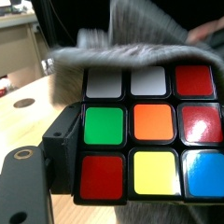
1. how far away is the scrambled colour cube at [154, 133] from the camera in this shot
86 millimeters
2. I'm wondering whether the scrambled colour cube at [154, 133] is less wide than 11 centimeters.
yep
